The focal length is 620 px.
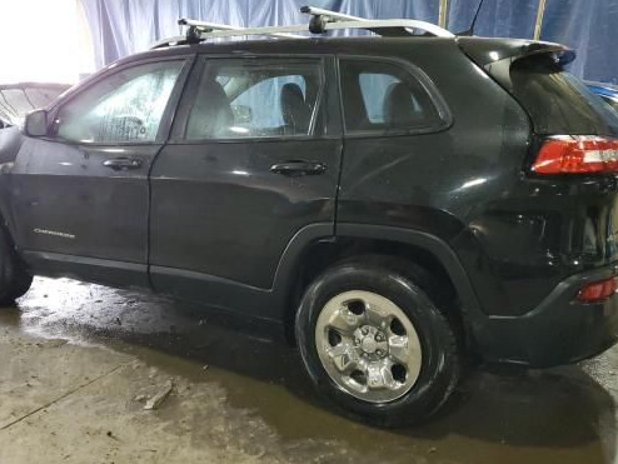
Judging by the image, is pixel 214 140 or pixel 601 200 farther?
pixel 214 140

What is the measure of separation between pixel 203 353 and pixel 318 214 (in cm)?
127

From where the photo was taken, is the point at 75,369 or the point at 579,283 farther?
the point at 75,369

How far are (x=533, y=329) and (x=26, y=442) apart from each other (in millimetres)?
2151

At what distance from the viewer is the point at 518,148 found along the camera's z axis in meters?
2.36

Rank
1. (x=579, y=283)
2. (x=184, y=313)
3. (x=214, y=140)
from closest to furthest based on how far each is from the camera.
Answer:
(x=579, y=283) → (x=214, y=140) → (x=184, y=313)

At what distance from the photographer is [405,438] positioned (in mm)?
2673

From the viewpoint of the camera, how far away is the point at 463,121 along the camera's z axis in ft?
8.09

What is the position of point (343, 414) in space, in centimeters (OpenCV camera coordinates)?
(16, 84, 284)

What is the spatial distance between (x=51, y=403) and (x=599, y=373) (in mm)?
2800

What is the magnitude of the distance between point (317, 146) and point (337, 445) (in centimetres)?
129

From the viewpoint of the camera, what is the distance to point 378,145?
261 cm

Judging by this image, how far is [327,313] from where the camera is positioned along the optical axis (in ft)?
9.09

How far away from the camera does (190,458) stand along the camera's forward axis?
250 centimetres

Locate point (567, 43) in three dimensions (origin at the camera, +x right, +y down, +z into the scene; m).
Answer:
(3.59, -2.63, 8.71)

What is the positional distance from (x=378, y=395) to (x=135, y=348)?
1.54 m

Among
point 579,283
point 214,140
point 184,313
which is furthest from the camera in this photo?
point 184,313

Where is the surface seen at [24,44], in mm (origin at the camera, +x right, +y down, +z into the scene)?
(-8956, -5904, 19122)

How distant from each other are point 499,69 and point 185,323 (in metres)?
2.41

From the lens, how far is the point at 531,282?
7.83 feet

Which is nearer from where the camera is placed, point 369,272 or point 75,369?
point 369,272

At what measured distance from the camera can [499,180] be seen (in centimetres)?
235

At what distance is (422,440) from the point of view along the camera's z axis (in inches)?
105
